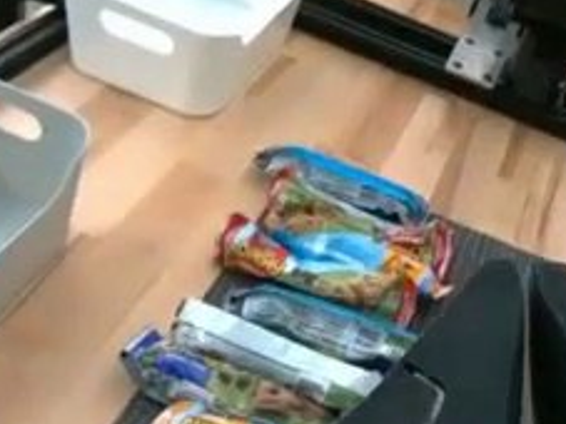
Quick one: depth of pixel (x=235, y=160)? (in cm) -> 61.4 cm
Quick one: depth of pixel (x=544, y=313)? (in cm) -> 8.6 cm
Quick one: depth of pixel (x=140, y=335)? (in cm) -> 47.2 cm
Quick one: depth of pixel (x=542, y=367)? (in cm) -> 8.8 cm
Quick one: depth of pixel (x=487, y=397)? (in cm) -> 6.7 cm
